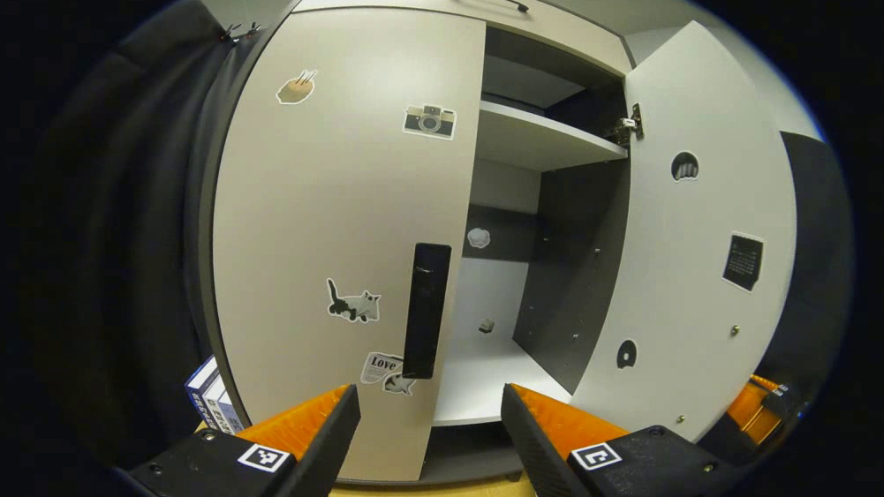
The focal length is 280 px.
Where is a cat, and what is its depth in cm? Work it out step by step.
Pixel: (357, 307)
Opposite edges: (330, 296), (378, 312)
Size in pixels = √((378 - 330)² + (312 - 296)²) = 51 px
Real size ≈ 4.7 cm
Depth = focal length × real size / size in pixels = 280 × 4.7 / 51 = 25.8 cm
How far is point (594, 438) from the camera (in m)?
0.075
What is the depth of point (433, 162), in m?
0.234
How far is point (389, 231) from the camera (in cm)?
24.1
